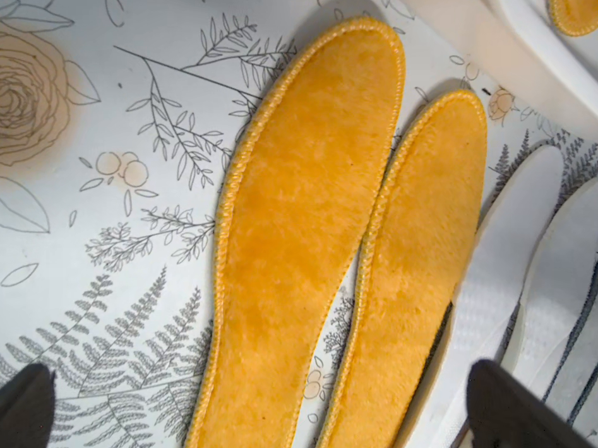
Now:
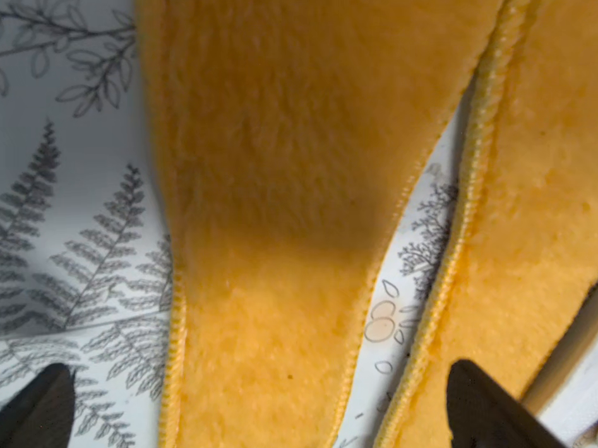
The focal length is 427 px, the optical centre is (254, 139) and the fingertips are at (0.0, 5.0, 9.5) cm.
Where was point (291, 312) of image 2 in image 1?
[269, 372]
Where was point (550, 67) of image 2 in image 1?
[394, 239]
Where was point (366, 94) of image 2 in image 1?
[312, 254]
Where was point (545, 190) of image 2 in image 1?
[397, 301]
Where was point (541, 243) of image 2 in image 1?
[397, 331]
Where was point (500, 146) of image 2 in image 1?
[374, 277]
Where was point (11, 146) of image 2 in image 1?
[144, 279]
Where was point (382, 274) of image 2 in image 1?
[315, 351]
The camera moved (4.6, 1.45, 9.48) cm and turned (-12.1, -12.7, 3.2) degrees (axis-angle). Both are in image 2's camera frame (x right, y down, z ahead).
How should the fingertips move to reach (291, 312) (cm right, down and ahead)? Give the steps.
In image 1: (269, 372)
Lens distortion: small
With the camera's turn undone = (269, 372) rotated by (12.1, 12.7, -3.2) degrees = (371, 268)
Disparity in x = 371 − 291 = 80 px
Pixels from centre = 371 − 254 = 117 px
Depth = (focal length × move right − pixels from centre × move ahead) / disparity = (427 × 4.6 − 117 × 9.48) / 80 = (1964.2 − 1109.16) / 80 = 855.04 / 80 = 10.7 cm
Right of the camera ≈ 0.9 cm
Down from the camera ≈ 4.0 cm
From the fingertips = (right, down, depth) − fingertips = (0.9, 4.0, 10.7) − (0.0, 5.0, 9.5) = (0.9, -1.0, 1.2) cm
Between the fingers? maybe
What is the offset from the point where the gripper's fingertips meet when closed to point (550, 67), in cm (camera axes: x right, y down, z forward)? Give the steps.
In image 1: (394, 239)
Lens distortion: small, but non-square pixels can throw off triangulation
Depth ≈ 10.3 cm
Right of the camera = (x − centre x) × depth / focal length = (550 − 254) × 10.3 / 427 = 7.1 cm
Down from the camera = (y − centre y) × depth / focal length = (67 − 139) × 10.3 / 427 = -1.7 cm
From the fingertips = (right, down, depth) − fingertips = (7.1, -1.7, 10.3) − (0.0, 5.0, 9.5) = (7.1, -6.7, 0.8) cm
Between the fingers? no
